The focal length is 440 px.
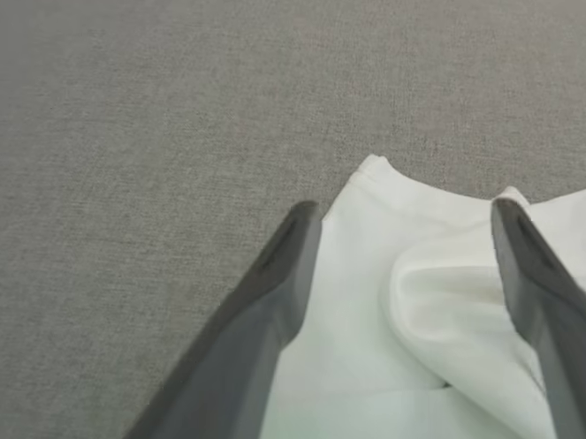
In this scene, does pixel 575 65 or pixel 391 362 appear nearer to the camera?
pixel 391 362

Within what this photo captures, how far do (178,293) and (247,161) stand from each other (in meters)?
0.063

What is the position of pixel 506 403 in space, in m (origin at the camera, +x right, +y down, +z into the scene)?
(0.062, 0.055, 0.120)

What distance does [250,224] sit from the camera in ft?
0.574

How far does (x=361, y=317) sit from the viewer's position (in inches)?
5.83

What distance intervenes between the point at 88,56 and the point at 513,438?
264mm

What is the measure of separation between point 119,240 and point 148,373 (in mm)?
53

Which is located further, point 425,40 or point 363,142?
point 425,40

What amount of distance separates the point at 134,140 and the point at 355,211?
0.107 meters

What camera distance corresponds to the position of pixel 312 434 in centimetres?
13.3

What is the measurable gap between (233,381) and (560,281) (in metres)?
0.059

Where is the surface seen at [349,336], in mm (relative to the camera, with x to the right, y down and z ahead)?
(19, 39, 146)

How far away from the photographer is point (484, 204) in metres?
0.164

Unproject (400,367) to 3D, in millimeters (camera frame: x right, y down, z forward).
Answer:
(34, 48, 138)

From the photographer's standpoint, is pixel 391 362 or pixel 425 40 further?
pixel 425 40

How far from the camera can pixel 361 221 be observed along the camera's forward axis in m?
0.167

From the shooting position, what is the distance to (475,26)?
244 mm

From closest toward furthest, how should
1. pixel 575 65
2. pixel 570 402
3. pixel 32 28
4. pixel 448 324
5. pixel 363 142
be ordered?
pixel 570 402, pixel 448 324, pixel 363 142, pixel 575 65, pixel 32 28

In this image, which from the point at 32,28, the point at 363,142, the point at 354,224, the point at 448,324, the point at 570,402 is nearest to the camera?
the point at 570,402

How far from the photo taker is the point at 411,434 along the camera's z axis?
12.7 cm

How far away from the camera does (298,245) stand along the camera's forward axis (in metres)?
0.096

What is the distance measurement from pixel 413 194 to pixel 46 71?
0.202 meters

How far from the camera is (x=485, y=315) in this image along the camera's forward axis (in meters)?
0.137
